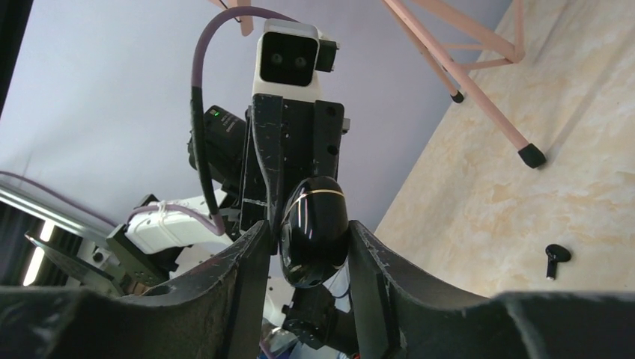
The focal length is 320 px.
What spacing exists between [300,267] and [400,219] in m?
0.573

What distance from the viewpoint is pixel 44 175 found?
81.9cm

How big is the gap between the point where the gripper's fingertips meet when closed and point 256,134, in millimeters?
92

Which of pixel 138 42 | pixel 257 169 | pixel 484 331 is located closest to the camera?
pixel 484 331

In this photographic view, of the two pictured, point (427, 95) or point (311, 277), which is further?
point (427, 95)

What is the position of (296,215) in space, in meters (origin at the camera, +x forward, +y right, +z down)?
(0.128, -0.008, 0.013)

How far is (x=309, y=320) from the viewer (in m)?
0.496

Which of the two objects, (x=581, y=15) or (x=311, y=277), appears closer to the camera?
(x=311, y=277)

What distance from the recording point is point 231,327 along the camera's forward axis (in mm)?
71

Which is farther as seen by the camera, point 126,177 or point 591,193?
point 126,177

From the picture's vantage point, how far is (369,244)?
10.8cm

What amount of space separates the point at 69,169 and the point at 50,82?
211 millimetres

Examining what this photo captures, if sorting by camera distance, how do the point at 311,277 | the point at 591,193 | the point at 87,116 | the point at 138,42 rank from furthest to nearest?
the point at 87,116 → the point at 138,42 → the point at 591,193 → the point at 311,277

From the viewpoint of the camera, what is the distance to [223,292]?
0.071 meters

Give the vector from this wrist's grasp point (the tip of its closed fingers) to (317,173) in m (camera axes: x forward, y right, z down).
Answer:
(0.058, 0.004, -0.025)

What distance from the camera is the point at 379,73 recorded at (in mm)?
736

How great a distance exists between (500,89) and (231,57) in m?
0.552

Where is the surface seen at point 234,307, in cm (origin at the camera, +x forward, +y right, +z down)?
(7.5, -1.9, 2.9)

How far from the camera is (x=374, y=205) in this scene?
2.686 ft

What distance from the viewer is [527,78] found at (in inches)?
18.54

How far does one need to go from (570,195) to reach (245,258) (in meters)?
0.339

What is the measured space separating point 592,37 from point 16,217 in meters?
3.343

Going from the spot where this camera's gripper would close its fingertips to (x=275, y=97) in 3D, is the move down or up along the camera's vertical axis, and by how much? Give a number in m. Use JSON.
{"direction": "up", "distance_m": 0.080}

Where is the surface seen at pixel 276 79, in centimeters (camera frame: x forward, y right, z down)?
(25.0, -3.2, -7.9)

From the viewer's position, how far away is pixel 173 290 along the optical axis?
70 mm

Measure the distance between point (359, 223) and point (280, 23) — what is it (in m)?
0.170

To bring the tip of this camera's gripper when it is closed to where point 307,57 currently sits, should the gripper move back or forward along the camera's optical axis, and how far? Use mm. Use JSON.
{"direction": "forward", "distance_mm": 94}
